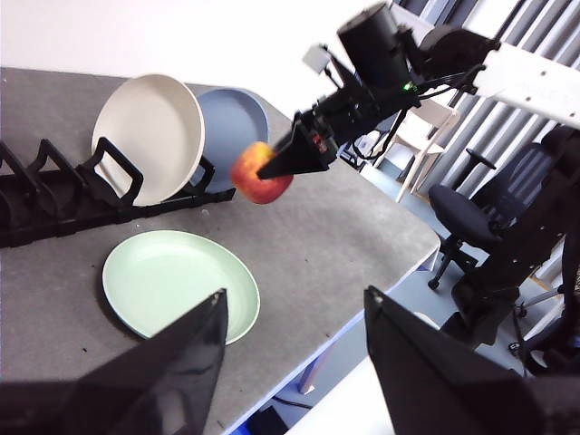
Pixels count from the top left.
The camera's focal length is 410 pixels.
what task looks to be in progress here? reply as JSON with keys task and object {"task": "moving a held object over the table, possibly to put it on a plate", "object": "red apple-like fruit"}
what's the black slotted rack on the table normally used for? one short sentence It holds plates or dishes upright.
depth from camera for the point at (479, 33)
Answer in centimeters. Number only. 44.2
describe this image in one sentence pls A black robot gripper holds a red and orange fruit above a grey tabletop with a pale green plate lying flat and two more plates standing in a black rack, with office chairs in the background.
